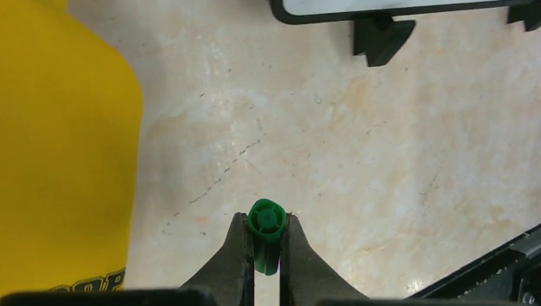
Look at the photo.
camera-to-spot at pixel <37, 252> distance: 0.115 m
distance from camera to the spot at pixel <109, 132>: 0.120 m
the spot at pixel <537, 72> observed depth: 0.327 m
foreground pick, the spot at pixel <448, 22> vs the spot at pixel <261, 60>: The spot at pixel <261, 60>
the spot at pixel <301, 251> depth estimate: 0.107 m
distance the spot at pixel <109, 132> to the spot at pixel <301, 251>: 0.071 m
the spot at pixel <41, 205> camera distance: 0.112 m
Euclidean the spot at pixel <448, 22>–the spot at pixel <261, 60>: 0.146 m
